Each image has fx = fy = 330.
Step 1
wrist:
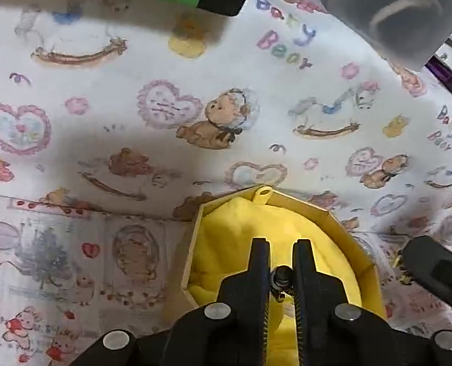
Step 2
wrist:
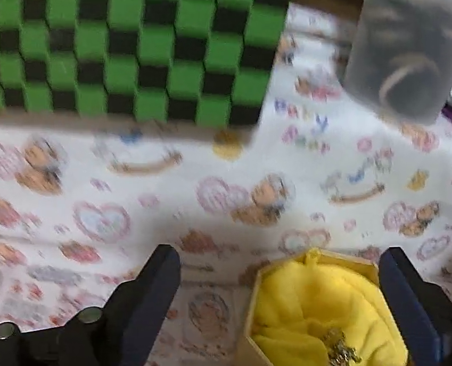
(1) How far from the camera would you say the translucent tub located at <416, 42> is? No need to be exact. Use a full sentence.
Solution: The translucent tub located at <416, 42> has a depth from the camera of 16 centimeters.
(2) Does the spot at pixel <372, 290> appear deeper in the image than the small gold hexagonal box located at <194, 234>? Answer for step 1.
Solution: Yes.
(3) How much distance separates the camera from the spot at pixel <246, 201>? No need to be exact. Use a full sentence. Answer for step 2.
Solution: From the lens, the spot at pixel <246, 201> is about 19 centimeters away.
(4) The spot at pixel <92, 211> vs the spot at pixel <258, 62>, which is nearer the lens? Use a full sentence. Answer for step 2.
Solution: Of the spot at pixel <258, 62> and the spot at pixel <92, 211>, the one nearer the lens is the spot at pixel <258, 62>.
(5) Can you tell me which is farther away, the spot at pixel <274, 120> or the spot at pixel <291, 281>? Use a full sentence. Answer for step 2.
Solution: Between the spot at pixel <274, 120> and the spot at pixel <291, 281>, the more distant from the lens is the spot at pixel <291, 281>.
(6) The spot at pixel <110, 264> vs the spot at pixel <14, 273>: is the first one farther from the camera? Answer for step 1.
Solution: Yes.
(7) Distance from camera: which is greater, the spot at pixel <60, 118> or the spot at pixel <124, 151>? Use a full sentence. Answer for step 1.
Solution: Comparing how far the spot at pixel <60, 118> and the spot at pixel <124, 151> are from the camera, the farther is the spot at pixel <124, 151>.
